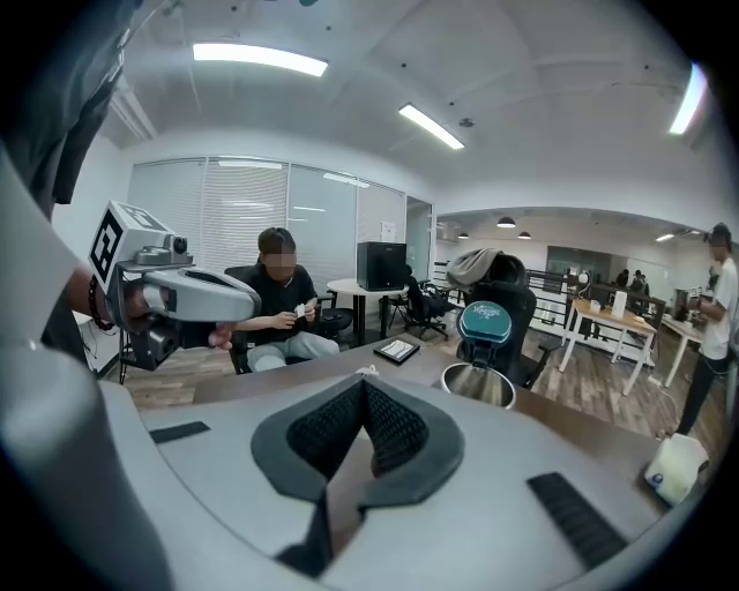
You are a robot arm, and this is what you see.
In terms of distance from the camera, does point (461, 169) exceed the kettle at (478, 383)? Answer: Yes.
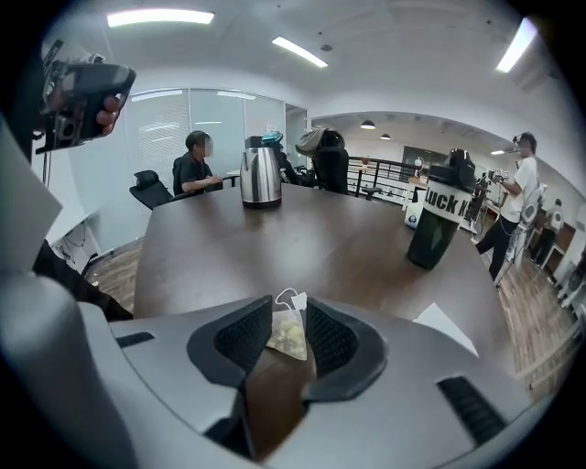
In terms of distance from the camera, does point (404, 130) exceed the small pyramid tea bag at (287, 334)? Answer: Yes.
